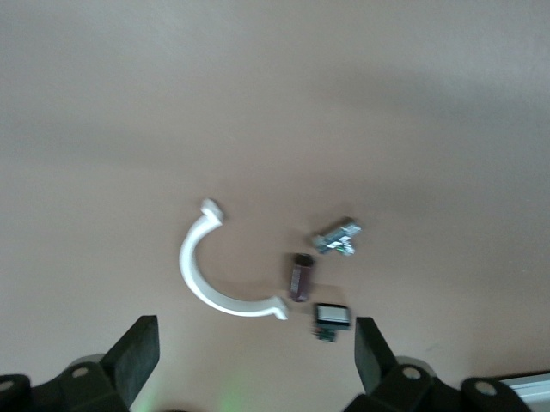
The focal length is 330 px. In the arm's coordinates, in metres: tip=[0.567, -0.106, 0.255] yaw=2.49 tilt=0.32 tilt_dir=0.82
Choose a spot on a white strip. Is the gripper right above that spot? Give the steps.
White strip: pixel (210, 219)
Going straight down, the gripper lands at: (275, 176)
Gap right in the picture ≈ -0.079 m
Gap up in the picture ≈ -0.050 m
Picture right, in the arm's axes = (cos(yaw), sin(yaw)) = (cos(2.49), sin(2.49)) = (-0.795, 0.606)
Picture up, in the arm's axes = (-sin(yaw), cos(yaw)) = (-0.606, -0.795)
Move = gap right × picture right + gap up × picture up = -0.079 × (-0.795, 0.606) + (-0.050) × (-0.606, -0.795) = (0.093, -0.008) m
Target = tip + move = (0.567, -0.106) + (0.093, -0.008) = (0.660, -0.114) m
Distance to move = √(0.093² + (-0.008)²) = 0.093 m
Lined up (within 0.02 m)? 0.093 ≥ 0.02, so no
